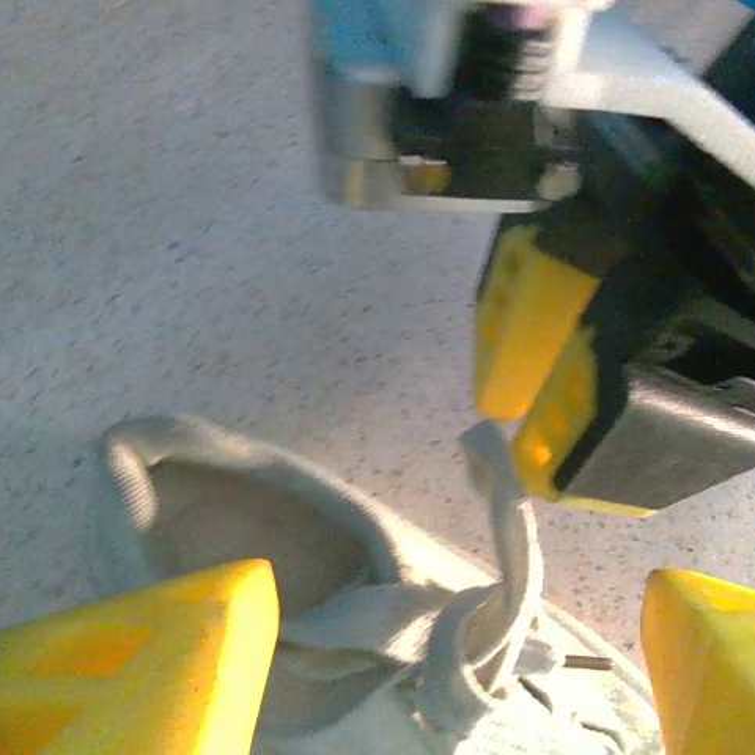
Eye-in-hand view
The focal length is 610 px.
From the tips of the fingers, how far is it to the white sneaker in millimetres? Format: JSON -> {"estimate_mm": 65}
